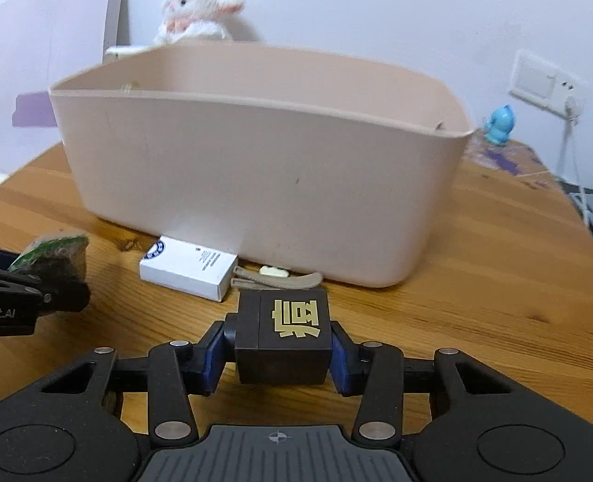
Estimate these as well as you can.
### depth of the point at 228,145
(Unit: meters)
0.170

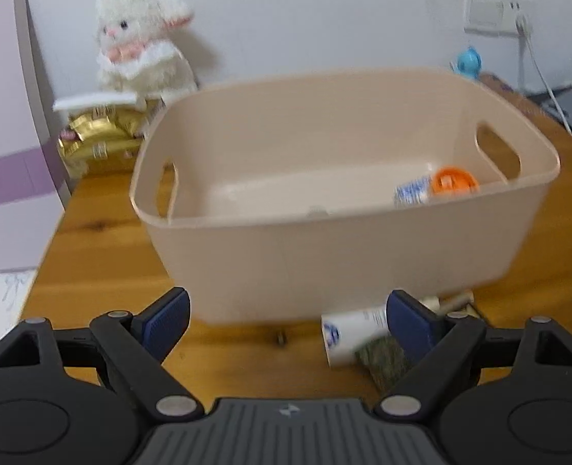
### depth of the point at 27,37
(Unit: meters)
0.482

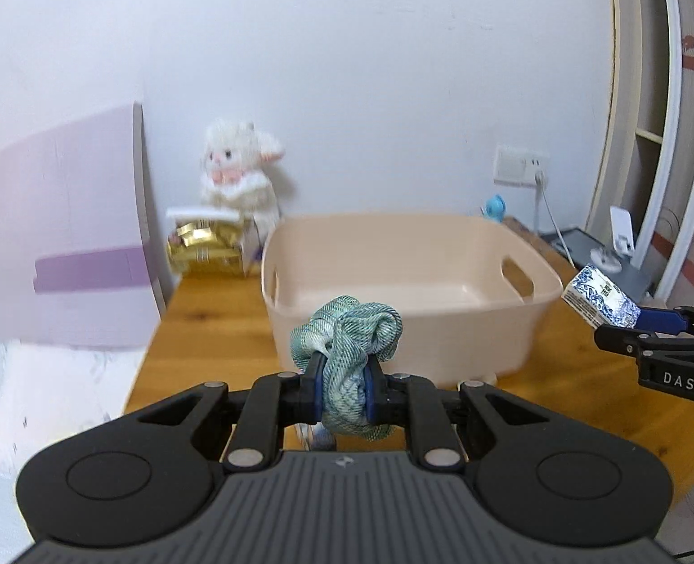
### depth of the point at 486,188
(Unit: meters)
0.752

